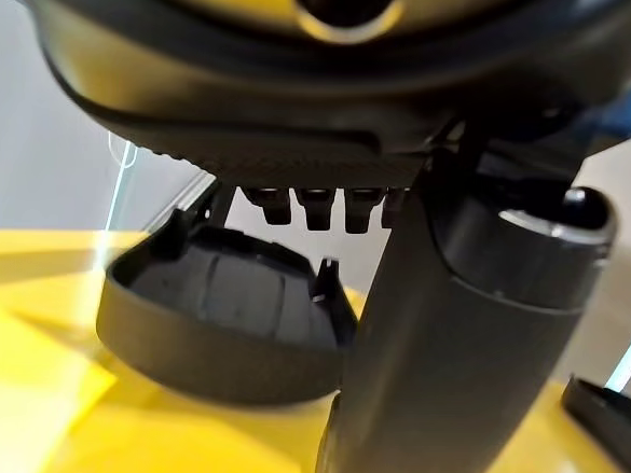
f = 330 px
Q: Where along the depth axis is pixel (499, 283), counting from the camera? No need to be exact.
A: 2 inches from the camera.
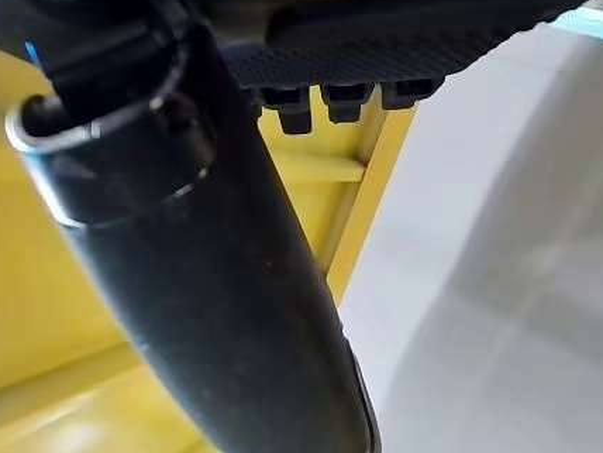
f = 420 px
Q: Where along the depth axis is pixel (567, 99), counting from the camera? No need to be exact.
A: 26 inches from the camera.
